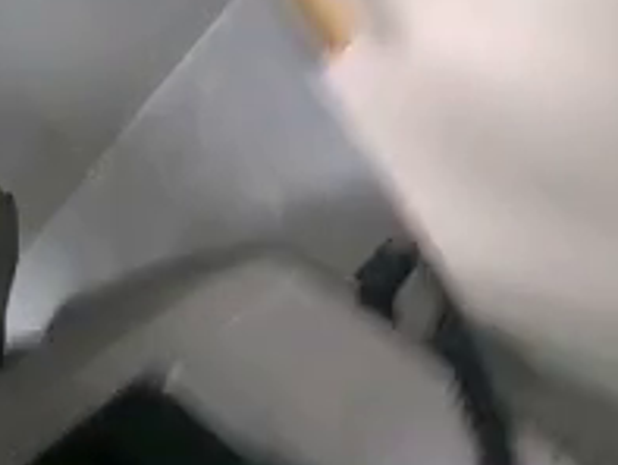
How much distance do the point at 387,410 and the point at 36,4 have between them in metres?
0.48

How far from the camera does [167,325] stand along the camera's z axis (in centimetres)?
63.3

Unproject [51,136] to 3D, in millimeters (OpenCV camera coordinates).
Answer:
(-235, -87, 951)

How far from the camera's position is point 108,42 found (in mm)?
926

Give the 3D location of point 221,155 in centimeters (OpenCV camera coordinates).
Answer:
(-7.8, -6.9, 92.8)

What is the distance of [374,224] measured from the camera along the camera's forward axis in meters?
0.85

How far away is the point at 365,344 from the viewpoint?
0.59m

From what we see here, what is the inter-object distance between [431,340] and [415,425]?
5.2 cm

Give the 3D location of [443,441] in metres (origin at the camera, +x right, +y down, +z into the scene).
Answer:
(0.075, 0.115, 0.565)

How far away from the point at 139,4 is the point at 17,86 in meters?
0.13

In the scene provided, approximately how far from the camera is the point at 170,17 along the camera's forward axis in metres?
0.95

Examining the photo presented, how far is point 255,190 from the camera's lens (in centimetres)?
90.2

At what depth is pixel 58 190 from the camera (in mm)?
999

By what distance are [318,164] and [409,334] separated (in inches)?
12.12

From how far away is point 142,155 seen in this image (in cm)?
98.4

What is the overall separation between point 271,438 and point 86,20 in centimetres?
46.3

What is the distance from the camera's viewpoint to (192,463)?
598mm
